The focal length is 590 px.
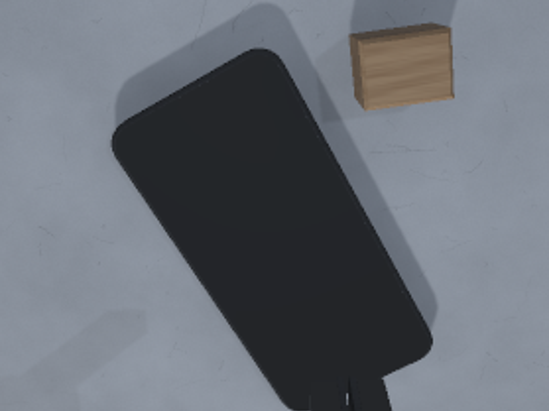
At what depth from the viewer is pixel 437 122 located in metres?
0.24

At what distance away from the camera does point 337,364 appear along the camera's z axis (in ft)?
0.88

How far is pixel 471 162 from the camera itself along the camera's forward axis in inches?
9.56

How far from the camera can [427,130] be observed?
0.24 m

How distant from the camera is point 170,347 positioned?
27.4 centimetres

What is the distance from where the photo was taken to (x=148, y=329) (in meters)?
0.27

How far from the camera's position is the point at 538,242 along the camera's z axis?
256 mm

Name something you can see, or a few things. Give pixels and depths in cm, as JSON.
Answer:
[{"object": "block", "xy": [402, 65], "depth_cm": 20.0}, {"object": "phone", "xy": [272, 227], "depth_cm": 24.4}]

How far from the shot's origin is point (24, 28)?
0.22 meters
